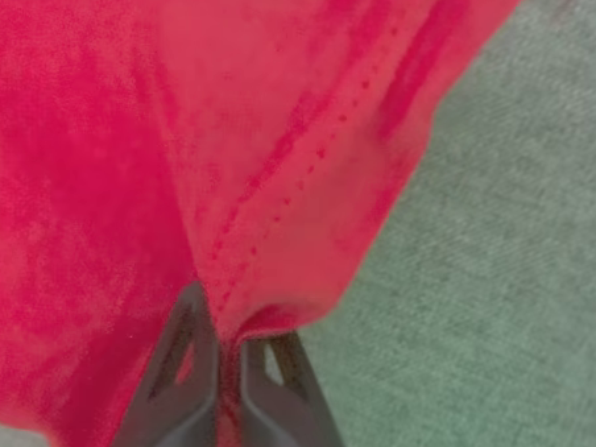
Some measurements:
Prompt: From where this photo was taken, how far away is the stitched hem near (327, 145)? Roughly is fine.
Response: 4in

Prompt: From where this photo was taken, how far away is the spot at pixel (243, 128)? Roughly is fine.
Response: 4in

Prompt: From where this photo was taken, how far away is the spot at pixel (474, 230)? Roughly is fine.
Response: 5in

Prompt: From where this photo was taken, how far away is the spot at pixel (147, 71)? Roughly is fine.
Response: 4in

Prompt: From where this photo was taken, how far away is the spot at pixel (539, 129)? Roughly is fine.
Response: 5in

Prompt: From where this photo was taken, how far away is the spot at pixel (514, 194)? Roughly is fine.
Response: 5in

